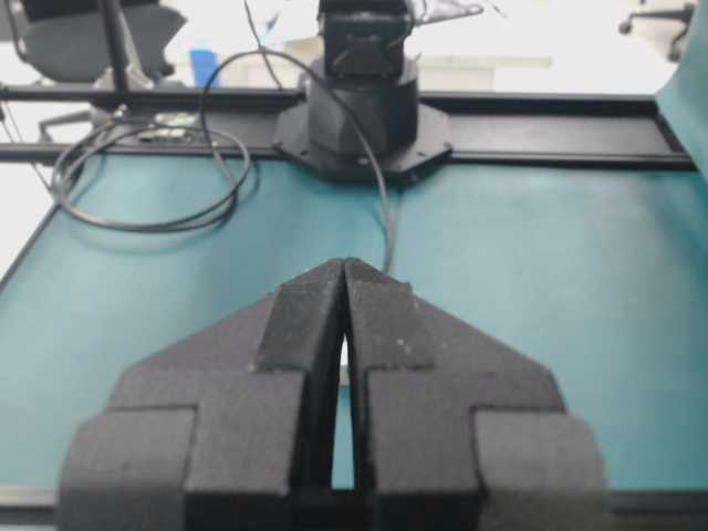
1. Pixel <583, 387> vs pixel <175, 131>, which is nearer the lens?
pixel <583, 387>
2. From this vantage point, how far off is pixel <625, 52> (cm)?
282.9
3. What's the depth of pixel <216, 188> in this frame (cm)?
64.6
